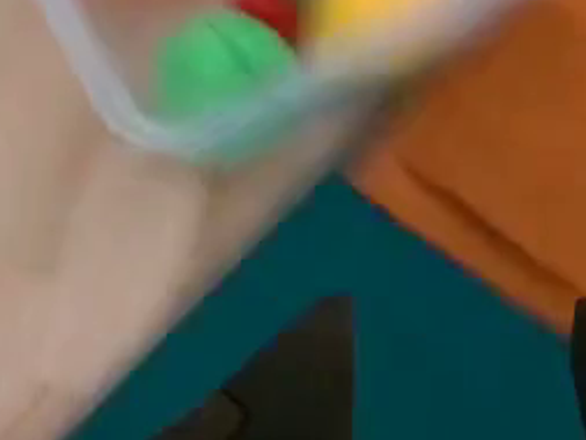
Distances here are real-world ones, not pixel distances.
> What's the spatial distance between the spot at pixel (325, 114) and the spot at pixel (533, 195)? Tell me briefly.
8.1cm or so.
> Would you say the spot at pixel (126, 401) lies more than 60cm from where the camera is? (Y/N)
N.
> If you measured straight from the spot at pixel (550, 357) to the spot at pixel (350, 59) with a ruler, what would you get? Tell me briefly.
12.0cm
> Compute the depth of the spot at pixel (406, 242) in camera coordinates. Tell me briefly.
Its depth is about 26.6cm.
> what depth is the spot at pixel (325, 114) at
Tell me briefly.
27.7cm.
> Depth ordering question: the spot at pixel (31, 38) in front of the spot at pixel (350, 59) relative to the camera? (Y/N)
N.
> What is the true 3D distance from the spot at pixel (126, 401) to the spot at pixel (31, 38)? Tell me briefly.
The distance is about 15.5cm.
